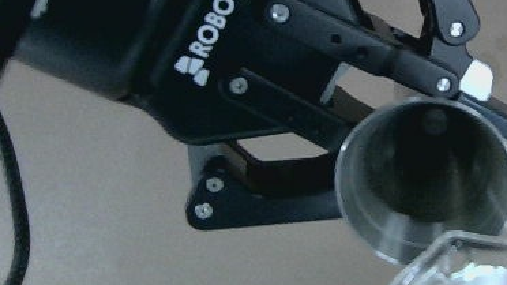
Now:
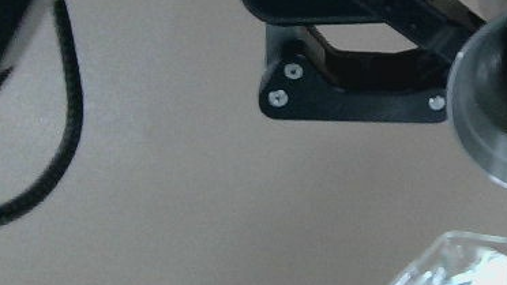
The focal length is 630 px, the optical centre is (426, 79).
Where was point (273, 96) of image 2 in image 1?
[199, 209]
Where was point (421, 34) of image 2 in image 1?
[324, 138]
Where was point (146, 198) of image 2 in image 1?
out of view
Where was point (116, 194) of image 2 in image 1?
out of view
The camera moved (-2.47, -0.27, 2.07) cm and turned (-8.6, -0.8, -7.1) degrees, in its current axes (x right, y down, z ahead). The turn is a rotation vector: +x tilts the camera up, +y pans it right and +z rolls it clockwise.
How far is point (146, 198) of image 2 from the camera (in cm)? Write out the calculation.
Same point in image 1: out of view, so can't triangulate
Depth ~ 38.8 cm
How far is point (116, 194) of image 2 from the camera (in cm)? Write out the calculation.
Same point in image 1: out of view, so can't triangulate
Depth ~ 38.9 cm
